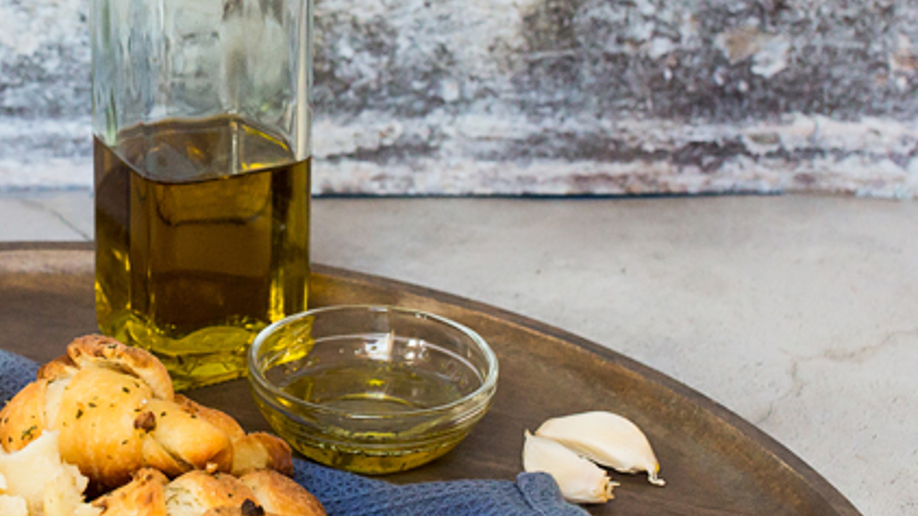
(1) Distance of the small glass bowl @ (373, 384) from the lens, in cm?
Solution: That's 81.9 centimetres.
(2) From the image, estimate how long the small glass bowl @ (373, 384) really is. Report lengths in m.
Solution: It's 0.076 metres long.
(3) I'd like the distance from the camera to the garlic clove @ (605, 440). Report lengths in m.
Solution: Looks like 0.790 metres.
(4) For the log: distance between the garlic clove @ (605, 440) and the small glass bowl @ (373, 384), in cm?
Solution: It comes to 7.5 centimetres.
